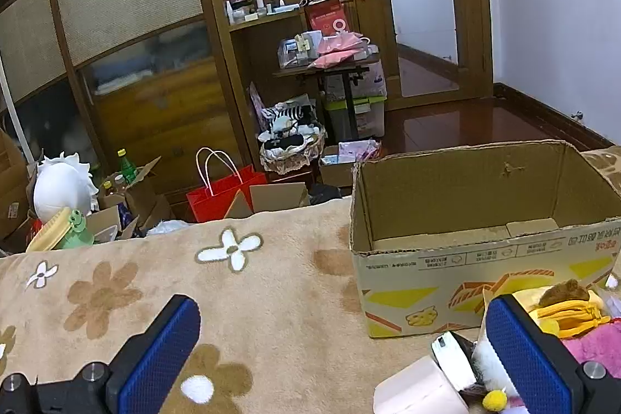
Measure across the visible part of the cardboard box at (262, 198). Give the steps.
Real size ≈ 21.0 cm
Edges: (231, 204), (306, 190)
Apparent size = √((306 − 231)² + (204 − 190)²) = 76 px
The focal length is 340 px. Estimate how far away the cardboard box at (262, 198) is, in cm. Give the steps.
Depth = focal length × real size / apparent size = 340 × 21.0 / 76 = 93.9 cm
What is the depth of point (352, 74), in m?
1.276
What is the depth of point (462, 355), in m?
0.214
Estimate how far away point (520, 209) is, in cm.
37.2
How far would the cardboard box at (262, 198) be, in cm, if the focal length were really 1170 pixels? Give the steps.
Depth = focal length × real size / apparent size = 1170 × 21.0 / 76 = 323.3 cm
